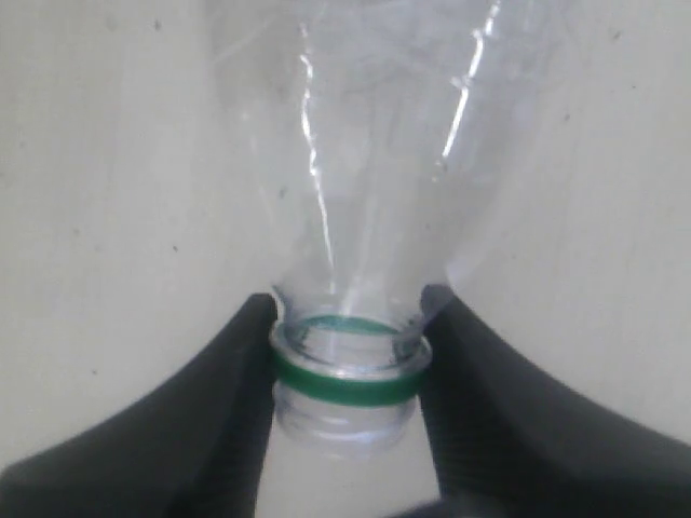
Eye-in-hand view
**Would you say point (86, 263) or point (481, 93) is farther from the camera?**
point (86, 263)

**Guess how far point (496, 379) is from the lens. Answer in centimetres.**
8

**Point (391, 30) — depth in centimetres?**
13

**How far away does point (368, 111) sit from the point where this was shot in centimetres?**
14

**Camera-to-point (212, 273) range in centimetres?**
17

